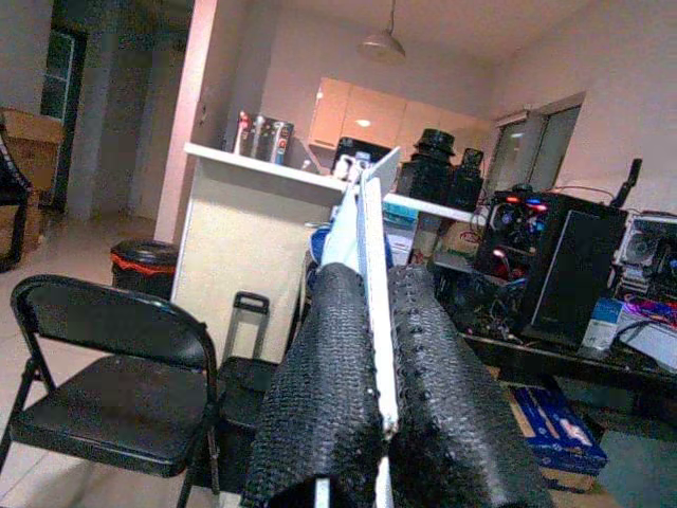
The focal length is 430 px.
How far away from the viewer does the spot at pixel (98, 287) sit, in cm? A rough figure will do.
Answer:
77 cm.
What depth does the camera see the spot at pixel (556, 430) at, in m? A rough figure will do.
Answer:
1.05 m.
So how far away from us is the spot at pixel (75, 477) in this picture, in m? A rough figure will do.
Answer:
1.05 m.
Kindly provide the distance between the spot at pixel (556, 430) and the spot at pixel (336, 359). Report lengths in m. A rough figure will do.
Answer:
1.20 m.
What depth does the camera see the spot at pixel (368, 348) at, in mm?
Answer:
66 mm.
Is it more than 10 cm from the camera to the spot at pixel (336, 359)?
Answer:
No.
